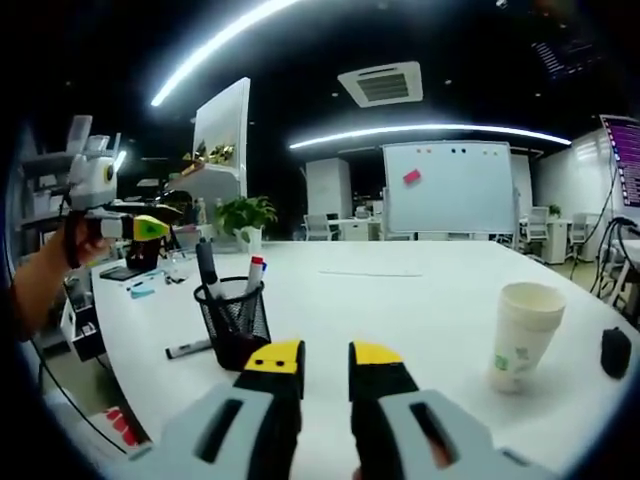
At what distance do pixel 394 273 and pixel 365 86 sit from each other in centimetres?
252.1

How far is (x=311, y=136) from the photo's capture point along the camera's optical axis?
4166 millimetres

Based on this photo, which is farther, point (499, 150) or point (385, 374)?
point (499, 150)

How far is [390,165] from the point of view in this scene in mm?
1284

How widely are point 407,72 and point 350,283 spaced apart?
246.1cm

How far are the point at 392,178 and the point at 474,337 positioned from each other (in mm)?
1222

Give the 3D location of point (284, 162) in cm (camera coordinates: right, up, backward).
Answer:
(-123.4, 214.7, -538.5)

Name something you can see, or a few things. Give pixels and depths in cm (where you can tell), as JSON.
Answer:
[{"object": "white desk", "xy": [420, 300], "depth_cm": 37.1}, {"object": "stacked paper cups", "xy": [522, 335]}, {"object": "mesh pen holder", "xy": [236, 322]}]

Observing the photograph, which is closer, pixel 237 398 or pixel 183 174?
pixel 237 398

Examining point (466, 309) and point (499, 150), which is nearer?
point (466, 309)

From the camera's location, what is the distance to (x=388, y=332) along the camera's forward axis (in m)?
0.28

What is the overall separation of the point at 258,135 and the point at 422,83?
3242 millimetres

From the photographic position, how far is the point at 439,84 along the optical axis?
2068mm

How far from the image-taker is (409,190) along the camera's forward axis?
1.26 metres

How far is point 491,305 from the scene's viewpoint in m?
0.29

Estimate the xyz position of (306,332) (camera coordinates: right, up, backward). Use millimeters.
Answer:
(-35, -140, -300)

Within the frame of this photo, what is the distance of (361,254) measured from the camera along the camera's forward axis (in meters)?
0.83

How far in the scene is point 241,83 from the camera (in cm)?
122.5
